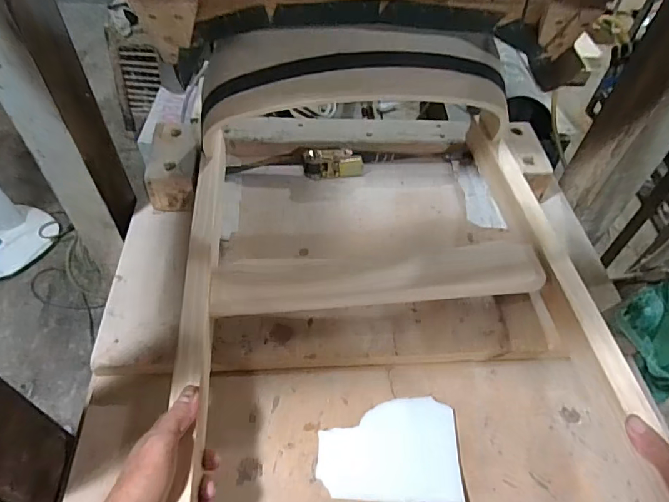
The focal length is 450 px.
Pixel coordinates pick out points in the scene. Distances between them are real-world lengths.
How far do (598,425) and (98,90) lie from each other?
2720 millimetres

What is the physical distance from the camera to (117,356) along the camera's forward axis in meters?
0.59

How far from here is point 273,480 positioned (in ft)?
1.77

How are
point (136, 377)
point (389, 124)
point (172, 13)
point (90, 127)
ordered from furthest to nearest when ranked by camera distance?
point (389, 124), point (90, 127), point (136, 377), point (172, 13)

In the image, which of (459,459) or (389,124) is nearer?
(459,459)

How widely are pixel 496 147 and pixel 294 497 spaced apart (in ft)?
2.00

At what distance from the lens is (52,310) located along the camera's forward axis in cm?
164.5

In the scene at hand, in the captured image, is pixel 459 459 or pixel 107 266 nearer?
pixel 459 459

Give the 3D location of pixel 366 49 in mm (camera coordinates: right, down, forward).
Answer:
(50, -311, 701)

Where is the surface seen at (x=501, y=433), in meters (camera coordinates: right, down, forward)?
(0.216, 0.236, 0.588)

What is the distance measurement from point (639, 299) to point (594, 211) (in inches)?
6.52

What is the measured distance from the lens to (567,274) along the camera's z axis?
1.918 feet

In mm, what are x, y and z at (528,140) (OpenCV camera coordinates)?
(343, -196, 804)

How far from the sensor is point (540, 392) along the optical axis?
0.62m

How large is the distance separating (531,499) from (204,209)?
1.857 feet

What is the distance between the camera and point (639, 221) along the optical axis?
3.684 ft

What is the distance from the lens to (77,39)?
7.654 feet

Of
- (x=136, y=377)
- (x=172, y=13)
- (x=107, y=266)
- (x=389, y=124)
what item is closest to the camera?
(x=172, y=13)

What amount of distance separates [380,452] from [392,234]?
336 millimetres

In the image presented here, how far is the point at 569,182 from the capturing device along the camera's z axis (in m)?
0.85

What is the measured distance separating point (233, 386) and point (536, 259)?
0.44m

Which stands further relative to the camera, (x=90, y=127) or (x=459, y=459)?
(x=90, y=127)

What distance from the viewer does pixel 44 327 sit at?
1605mm
